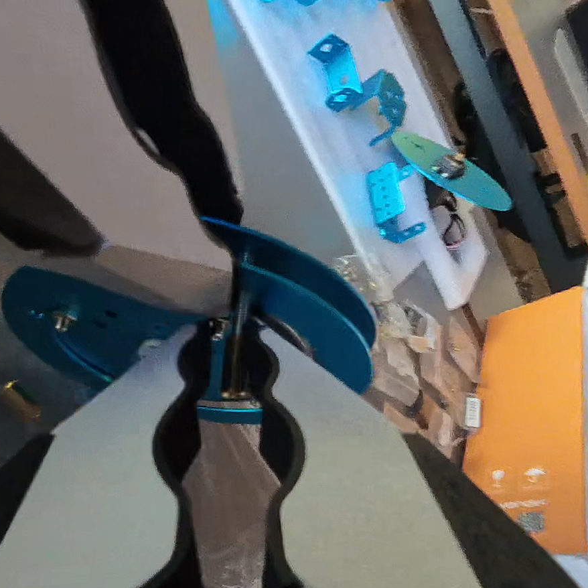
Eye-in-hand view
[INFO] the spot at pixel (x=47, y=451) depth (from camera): 8.3 centimeters
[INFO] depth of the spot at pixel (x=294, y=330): 15.1 centimeters
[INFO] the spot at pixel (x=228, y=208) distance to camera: 13.1 centimeters
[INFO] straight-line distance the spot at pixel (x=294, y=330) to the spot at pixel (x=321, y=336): 0.8 centimeters
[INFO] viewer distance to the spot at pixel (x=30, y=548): 6.5 centimeters
